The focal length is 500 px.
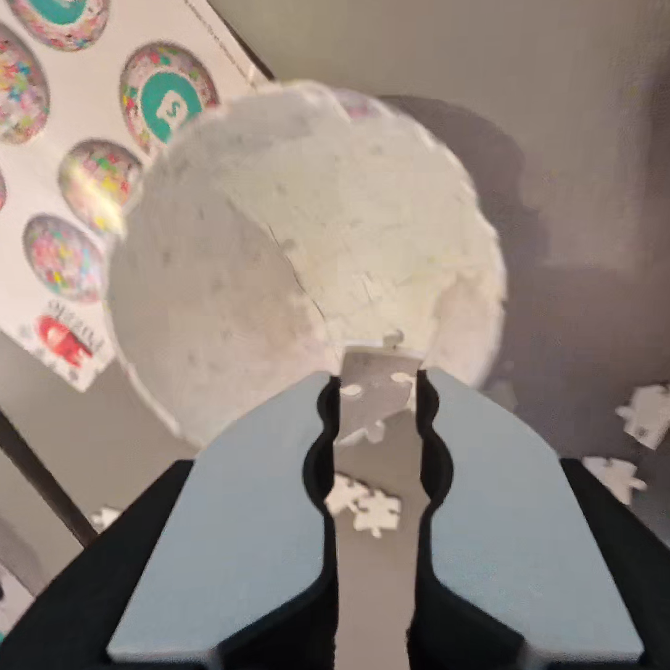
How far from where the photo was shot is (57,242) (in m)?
0.276

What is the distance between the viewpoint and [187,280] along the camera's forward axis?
21.6cm

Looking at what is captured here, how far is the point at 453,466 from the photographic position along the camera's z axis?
8.8 cm

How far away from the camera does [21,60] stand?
0.242 m

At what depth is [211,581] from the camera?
0.223 ft

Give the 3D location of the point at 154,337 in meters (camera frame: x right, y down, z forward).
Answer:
(-0.064, 0.004, 0.190)

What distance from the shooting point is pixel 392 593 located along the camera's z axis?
340 mm

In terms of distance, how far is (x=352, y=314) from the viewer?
9.58 inches

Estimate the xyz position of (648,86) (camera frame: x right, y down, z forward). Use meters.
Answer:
(0.118, -0.090, 0.192)

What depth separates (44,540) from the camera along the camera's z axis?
39.2 centimetres

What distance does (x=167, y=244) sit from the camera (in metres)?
0.203

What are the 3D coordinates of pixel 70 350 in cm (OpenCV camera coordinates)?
(-15.1, 1.4, 30.5)
